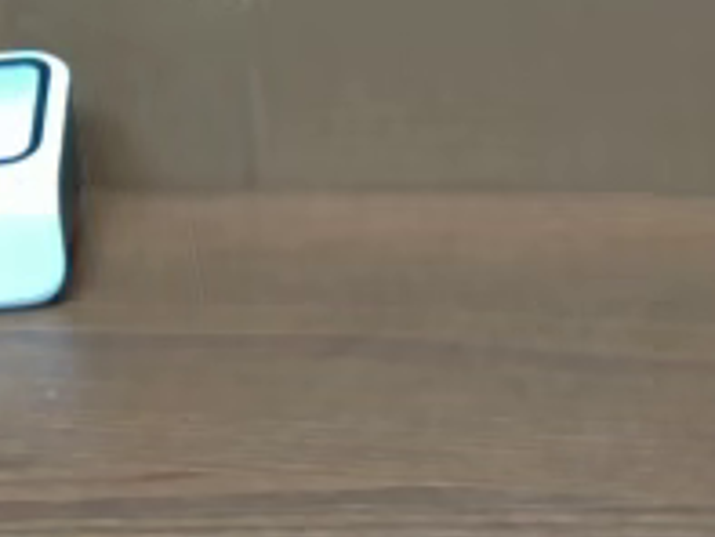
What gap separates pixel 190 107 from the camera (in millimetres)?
645

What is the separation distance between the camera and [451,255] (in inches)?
22.62

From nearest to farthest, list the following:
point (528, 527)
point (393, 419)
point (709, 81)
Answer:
point (528, 527) < point (393, 419) < point (709, 81)

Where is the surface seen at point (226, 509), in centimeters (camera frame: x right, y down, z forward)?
(-4.5, 8.3, 40.7)

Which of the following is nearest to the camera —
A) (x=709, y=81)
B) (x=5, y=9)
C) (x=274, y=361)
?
(x=274, y=361)

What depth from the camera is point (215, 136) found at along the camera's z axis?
65.1cm

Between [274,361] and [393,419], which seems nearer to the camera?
[393,419]

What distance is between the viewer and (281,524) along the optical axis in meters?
0.398

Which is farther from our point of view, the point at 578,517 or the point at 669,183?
the point at 669,183

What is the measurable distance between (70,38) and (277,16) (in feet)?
0.389

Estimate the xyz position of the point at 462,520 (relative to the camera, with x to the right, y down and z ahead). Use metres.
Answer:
(0.035, 0.084, 0.397)

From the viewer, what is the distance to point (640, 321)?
1.670 ft

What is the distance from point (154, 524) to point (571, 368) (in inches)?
7.09

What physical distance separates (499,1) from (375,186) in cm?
12.1

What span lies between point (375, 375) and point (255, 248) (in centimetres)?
13.9

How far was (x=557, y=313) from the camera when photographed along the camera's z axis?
1.702 ft

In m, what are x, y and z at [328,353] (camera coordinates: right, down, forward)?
(-0.013, 0.036, 0.498)

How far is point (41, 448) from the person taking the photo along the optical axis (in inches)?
17.43

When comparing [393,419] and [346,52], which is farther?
[346,52]

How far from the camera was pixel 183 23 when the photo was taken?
2.047ft

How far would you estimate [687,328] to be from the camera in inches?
19.86

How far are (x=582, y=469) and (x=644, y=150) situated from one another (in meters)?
0.245
